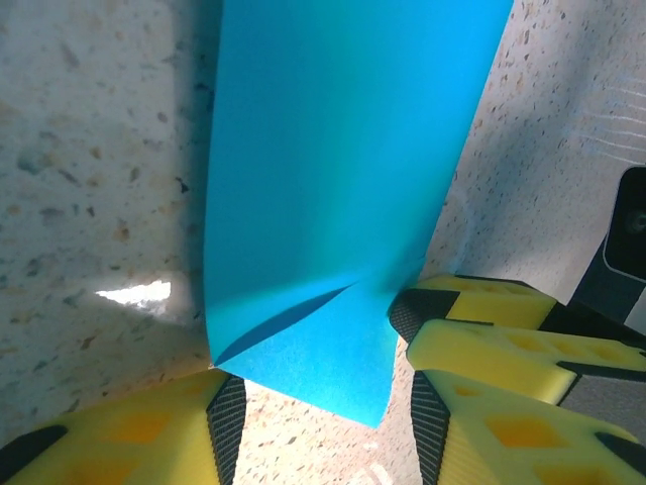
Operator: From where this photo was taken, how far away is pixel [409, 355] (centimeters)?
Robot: 12.2
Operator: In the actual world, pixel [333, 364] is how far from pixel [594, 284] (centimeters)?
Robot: 59.6
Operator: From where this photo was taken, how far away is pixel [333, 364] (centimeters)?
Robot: 13.3
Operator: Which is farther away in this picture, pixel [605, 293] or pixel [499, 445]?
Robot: pixel [605, 293]
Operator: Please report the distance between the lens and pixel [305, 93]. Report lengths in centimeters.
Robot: 7.8
